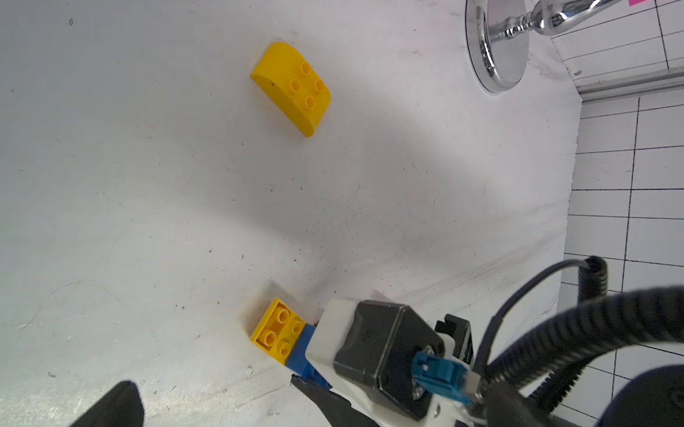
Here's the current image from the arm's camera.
Say whether the surface at (365, 400) sits closer to the lens than the surface at (546, 426) does.
=> no
Depth of the surface at (241, 377) from the viewer, in centimeters? Use a full sentence.
=> Along the camera's viewing axis, the surface at (241, 377) is 24.6 cm out.
Order the surface at (364, 424) and the surface at (401, 169) by distance to the camera: which is closest? Use a full sentence.
=> In this photo, of the surface at (364, 424) and the surface at (401, 169), the one closer to the camera is the surface at (364, 424).
